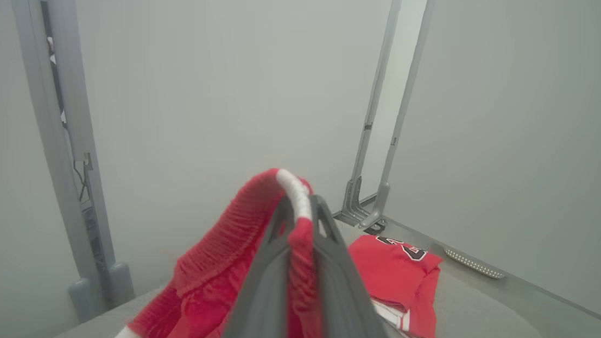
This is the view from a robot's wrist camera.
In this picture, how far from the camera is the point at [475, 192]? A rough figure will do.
76 centimetres or so.

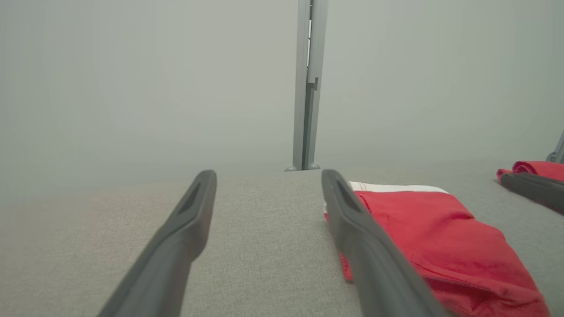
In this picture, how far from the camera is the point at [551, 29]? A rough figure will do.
78 centimetres or so.

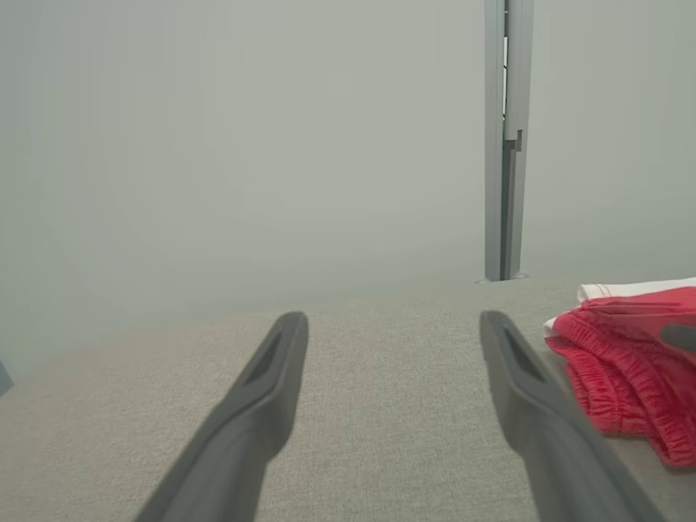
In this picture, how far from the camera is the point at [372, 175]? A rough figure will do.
73 centimetres or so.

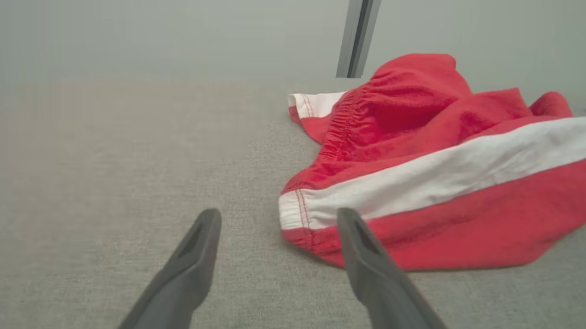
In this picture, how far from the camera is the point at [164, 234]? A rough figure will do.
17 centimetres or so.

